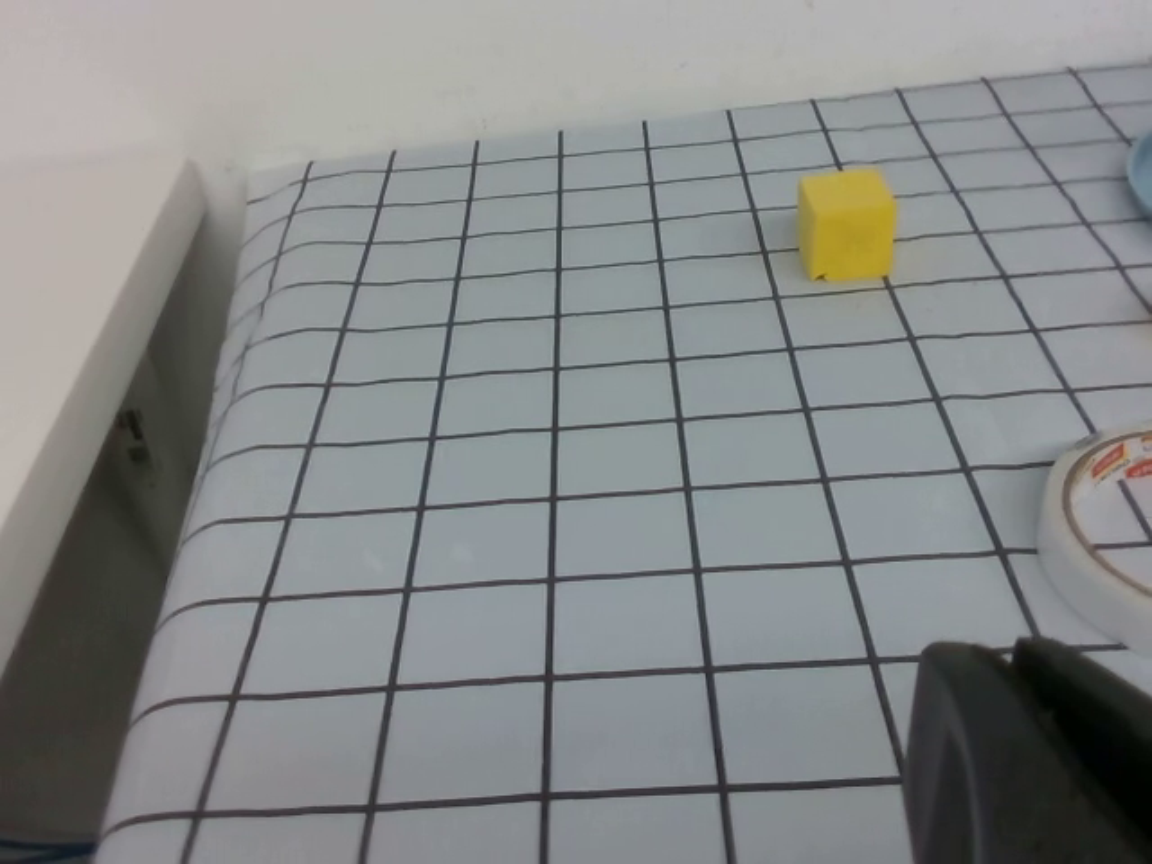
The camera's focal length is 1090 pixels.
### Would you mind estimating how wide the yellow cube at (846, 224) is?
around 4.4 centimeters

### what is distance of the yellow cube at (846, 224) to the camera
around 48.1 centimeters

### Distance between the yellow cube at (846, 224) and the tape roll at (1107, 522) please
around 17.7 centimeters

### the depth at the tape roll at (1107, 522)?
around 36.8 centimeters

